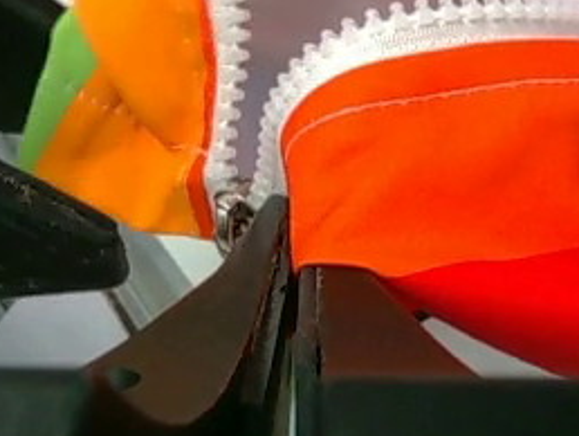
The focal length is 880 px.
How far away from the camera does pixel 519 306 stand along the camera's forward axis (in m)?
0.13

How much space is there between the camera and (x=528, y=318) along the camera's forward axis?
132 millimetres

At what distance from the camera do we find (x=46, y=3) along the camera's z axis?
174 mm

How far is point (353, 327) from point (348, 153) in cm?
4.9

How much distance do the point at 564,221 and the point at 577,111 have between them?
0.064 feet

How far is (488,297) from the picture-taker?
5.08 inches

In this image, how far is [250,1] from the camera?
155mm

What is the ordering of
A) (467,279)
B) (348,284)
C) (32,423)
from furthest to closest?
(467,279) → (348,284) → (32,423)

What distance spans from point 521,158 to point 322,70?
36 millimetres

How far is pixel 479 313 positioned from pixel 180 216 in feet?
0.22

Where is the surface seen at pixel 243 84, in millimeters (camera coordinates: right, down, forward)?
(-8, -24, 156)

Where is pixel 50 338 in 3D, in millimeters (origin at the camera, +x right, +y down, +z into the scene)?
(-120, 60, 461)

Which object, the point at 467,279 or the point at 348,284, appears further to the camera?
the point at 467,279

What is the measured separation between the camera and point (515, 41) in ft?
0.48

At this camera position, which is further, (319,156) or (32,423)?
(319,156)

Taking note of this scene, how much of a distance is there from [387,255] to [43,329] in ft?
1.22

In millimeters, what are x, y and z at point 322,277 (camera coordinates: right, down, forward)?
(4, 7, 107)

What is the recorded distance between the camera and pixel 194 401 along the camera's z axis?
2.76 inches

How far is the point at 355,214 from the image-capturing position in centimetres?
13.0

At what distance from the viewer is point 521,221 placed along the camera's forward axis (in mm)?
141

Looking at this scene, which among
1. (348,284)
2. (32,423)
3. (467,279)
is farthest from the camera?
(467,279)

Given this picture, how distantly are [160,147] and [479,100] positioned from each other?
65mm
